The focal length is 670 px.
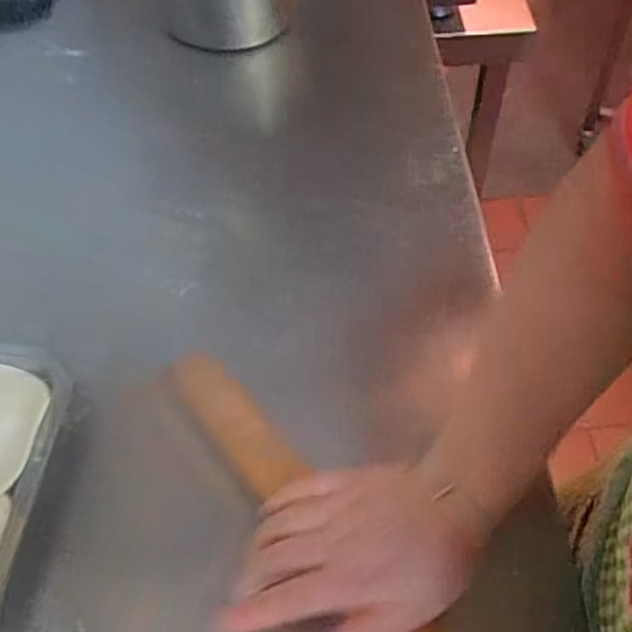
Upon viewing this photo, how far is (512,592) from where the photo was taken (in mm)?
398

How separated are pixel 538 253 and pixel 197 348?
0.239 m

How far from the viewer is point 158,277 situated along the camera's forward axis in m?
0.526

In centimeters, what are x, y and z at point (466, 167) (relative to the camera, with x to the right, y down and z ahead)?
(13.3, -13.1, 57.9)

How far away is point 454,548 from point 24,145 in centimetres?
49.7

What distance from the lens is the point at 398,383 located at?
44.0 centimetres

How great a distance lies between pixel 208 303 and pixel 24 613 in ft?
0.753

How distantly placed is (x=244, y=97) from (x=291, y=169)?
0.415ft

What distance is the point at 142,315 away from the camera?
0.504 metres

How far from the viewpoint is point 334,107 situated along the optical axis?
2.088 ft

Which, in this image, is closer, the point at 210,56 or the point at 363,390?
the point at 363,390

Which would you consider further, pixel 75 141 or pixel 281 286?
pixel 75 141

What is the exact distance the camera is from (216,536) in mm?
392

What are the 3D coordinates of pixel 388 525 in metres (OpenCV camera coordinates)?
(0.039, 0.113, 0.355)

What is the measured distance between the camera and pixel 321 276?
0.532 meters

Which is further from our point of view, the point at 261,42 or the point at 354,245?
the point at 261,42

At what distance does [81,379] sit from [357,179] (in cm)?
27.0

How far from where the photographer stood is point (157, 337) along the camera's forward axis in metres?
0.486

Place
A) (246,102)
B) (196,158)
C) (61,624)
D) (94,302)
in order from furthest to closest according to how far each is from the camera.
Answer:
(246,102) > (196,158) > (94,302) > (61,624)

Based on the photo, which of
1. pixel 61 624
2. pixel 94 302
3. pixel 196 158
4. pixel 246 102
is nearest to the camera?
pixel 61 624

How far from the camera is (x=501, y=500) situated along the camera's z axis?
355 millimetres

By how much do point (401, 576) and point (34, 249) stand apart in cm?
39.2

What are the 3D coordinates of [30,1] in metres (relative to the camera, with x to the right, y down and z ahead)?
(-0.295, -0.327, 0.719)
